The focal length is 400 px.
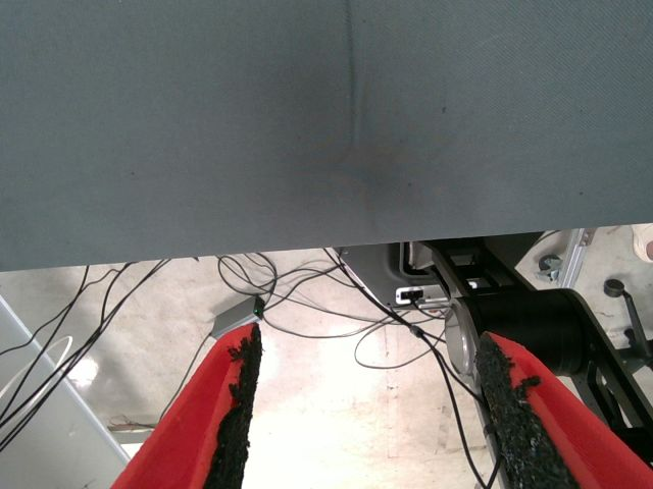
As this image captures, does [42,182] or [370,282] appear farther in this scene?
[370,282]

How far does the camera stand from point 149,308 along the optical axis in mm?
1494

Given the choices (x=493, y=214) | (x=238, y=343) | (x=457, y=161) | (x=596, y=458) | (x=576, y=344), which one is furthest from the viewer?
(x=576, y=344)

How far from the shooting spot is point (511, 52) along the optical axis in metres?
0.19

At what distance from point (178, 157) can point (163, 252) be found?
2.66 inches

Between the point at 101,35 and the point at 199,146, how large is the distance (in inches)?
2.53

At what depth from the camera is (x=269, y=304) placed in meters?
1.50

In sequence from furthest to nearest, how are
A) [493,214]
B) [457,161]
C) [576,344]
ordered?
[576,344]
[493,214]
[457,161]

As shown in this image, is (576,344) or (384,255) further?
(384,255)

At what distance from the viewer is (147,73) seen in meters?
0.19

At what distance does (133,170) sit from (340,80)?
12.4 centimetres

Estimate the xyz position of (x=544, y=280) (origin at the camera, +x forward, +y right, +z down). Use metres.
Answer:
(1.418, 0.759, 0.116)

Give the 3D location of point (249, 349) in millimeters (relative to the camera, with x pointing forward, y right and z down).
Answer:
(88, -19, 22)

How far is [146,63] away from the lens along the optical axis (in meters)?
0.19

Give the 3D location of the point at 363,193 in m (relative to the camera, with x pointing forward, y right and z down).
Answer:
(0.234, 0.018, -0.033)

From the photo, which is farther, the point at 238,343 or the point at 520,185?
the point at 520,185

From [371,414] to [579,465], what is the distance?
208.9cm

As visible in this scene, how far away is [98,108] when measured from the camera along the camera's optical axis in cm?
20.0

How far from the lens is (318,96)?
7.90 inches

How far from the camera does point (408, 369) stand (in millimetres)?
1776

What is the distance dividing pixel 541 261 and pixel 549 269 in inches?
1.47

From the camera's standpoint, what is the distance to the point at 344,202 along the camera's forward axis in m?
0.24

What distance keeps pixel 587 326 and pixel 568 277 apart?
3.091 ft
